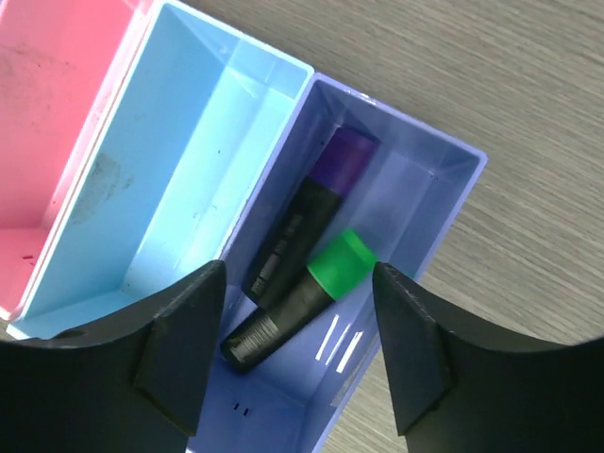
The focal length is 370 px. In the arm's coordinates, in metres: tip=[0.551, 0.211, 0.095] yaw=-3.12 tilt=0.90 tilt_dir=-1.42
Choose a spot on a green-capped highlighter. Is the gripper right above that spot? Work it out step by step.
Green-capped highlighter: at (346, 260)
Where the gripper would land: (313, 260)
Offset right in the picture ≈ 0.018 m
Offset up in the picture ≈ 0.001 m
Picture right, in the arm's axes = (cos(yaw), sin(yaw)) = (cos(-3.12), sin(-3.12)) = (-1.000, -0.022)
Picture up, in the arm's axes = (-sin(yaw), cos(yaw)) = (0.022, -1.000)
Move = offset right × picture right + offset up × picture up = 0.018 × (-1.000, -0.022) + 0.001 × (0.022, -1.000) = (-0.018, -0.001) m
Goal = tip + move = (0.551, 0.211) + (-0.018, -0.001) = (0.533, 0.210) m
Distance to move = √((-0.018)² + (-0.001)²) = 0.018 m
Lined up (within 0.02 m)? 0.018 < 0.02, so yes
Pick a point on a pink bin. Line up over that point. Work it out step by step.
Pink bin: at (66, 49)
Where the gripper would land: (313, 260)
Offset right in the picture ≈ -0.138 m
Offset up in the picture ≈ 0.115 m
Picture right, in the arm's axes = (cos(yaw), sin(yaw)) = (cos(-3.12), sin(-3.12)) = (-1.000, -0.022)
Picture up, in the arm's axes = (-sin(yaw), cos(yaw)) = (0.022, -1.000)
Move = offset right × picture right + offset up × picture up = -0.138 × (-1.000, -0.022) + 0.115 × (0.022, -1.000) = (0.141, -0.112) m
Goal = tip + move = (0.551, 0.211) + (0.141, -0.112) = (0.692, 0.099) m
Distance to move = √(0.141² + (-0.112)²) = 0.180 m
Lined up before moving (within 0.02 m)? 0.180 ≥ 0.02, so no
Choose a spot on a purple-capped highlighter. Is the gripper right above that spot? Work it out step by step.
Purple-capped highlighter: at (279, 260)
Where the gripper would land: (313, 260)
Offset right in the picture ≈ -0.020 m
Offset up in the picture ≈ -0.001 m
Picture right, in the arm's axes = (cos(yaw), sin(yaw)) = (cos(-3.12), sin(-3.12)) = (-1.000, -0.022)
Picture up, in the arm's axes = (-sin(yaw), cos(yaw)) = (0.022, -1.000)
Move = offset right × picture right + offset up × picture up = -0.020 × (-1.000, -0.022) + (-0.001) × (0.022, -1.000) = (0.020, 0.001) m
Goal = tip + move = (0.551, 0.211) + (0.020, 0.001) = (0.571, 0.212) m
Distance to move = √(0.020² + 0.001²) = 0.02002 m
Lined up (within 0.02 m)? 0.02002 ≥ 0.02, so no
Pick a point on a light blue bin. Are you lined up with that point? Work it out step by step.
Light blue bin: at (221, 125)
Where the gripper would land: (313, 260)
Offset right in the picture ≈ -0.059 m
Offset up in the picture ≈ 0.079 m
Picture right, in the arm's axes = (cos(yaw), sin(yaw)) = (cos(-3.12), sin(-3.12)) = (-1.000, -0.022)
Picture up, in the arm's axes = (-sin(yaw), cos(yaw)) = (0.022, -1.000)
Move = offset right × picture right + offset up × picture up = -0.059 × (-1.000, -0.022) + 0.079 × (0.022, -1.000) = (0.061, -0.078) m
Goal = tip + move = (0.551, 0.211) + (0.061, -0.078) = (0.612, 0.133) m
Distance to move = √(0.061² + (-0.078)²) = 0.099 m
Lined up (within 0.02 m)? 0.099 ≥ 0.02, so no
